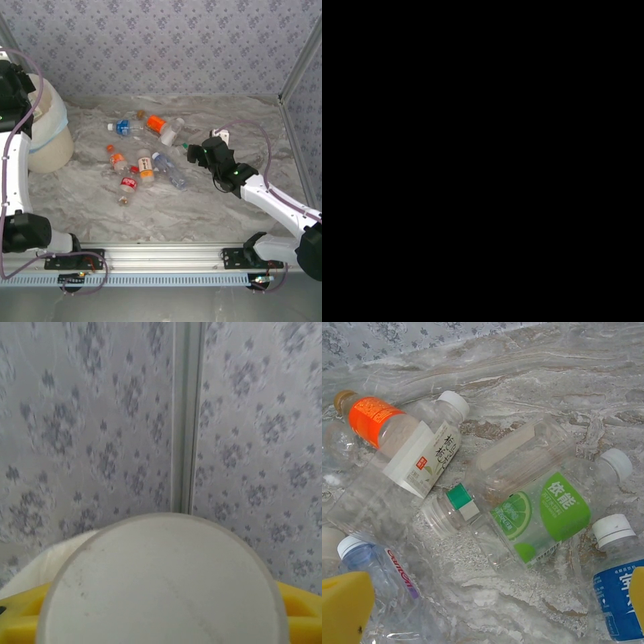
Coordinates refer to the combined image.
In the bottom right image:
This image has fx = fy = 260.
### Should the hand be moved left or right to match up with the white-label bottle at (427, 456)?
left

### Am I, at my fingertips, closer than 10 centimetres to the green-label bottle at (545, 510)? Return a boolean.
false

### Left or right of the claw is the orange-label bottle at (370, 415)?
left

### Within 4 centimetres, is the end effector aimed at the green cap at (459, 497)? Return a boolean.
false

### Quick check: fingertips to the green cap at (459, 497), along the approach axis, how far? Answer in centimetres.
15

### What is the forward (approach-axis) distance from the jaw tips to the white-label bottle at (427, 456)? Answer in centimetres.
20

